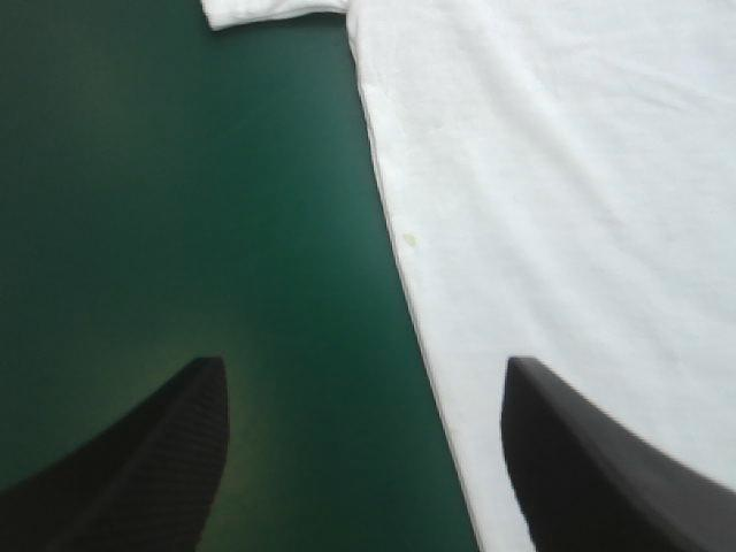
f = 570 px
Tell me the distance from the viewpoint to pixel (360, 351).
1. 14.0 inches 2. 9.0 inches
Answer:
2.
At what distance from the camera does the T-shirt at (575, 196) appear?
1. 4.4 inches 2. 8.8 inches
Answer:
2.
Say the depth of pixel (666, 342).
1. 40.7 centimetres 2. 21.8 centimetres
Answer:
2.
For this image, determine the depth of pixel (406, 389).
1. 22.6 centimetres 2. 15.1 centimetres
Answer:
1.
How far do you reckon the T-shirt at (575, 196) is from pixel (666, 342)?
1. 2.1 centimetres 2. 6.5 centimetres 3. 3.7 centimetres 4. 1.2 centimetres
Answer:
2.
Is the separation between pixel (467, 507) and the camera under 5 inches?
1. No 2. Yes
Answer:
1.
